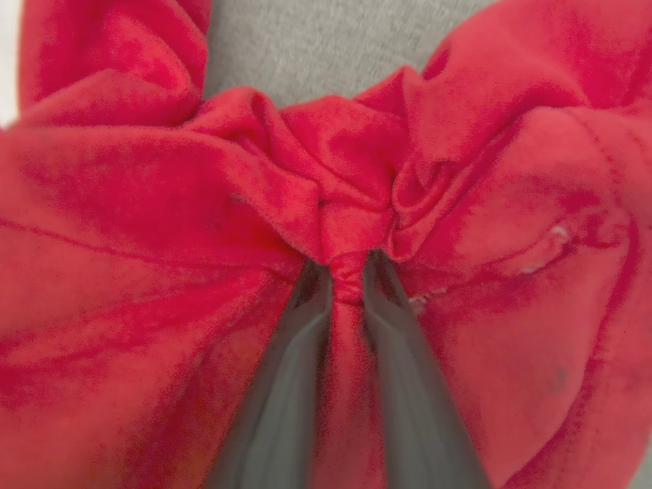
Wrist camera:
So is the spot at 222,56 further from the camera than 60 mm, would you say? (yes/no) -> yes
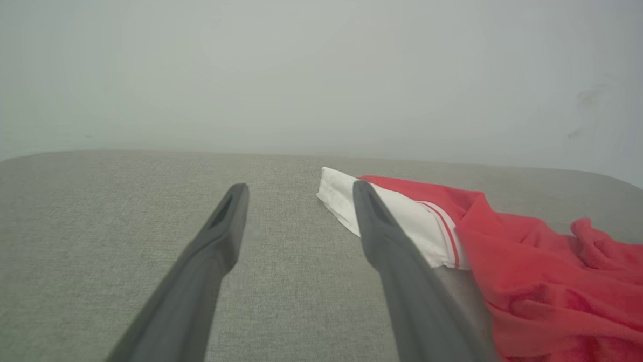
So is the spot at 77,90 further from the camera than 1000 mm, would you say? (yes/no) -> no
